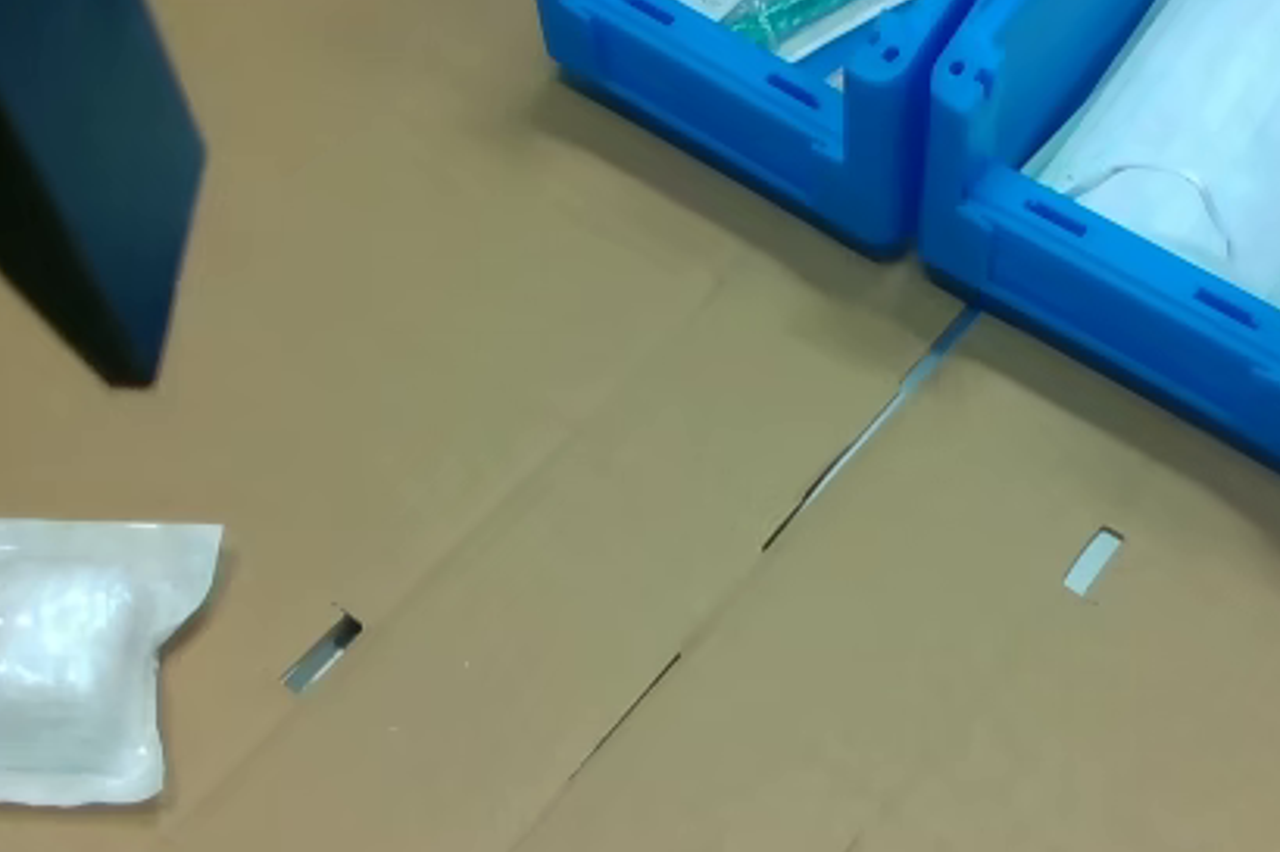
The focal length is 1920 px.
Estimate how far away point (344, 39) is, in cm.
70.6
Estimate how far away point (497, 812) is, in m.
0.53
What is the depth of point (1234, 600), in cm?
58.7
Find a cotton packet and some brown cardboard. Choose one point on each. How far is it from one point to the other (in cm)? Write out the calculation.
Cotton packet: pixel (70, 607), depth: about 51.6 cm
Brown cardboard: pixel (507, 379), depth: about 61.6 cm
Gap in the image plane: about 11.8 cm
Depth gap = 61.6 - 51.6 = 10.0 cm
Distance = sqrt(gap in the image plane^2 + depth gap^2) = sqrt(11.8^2 + 10.0^2) = 15.5 cm
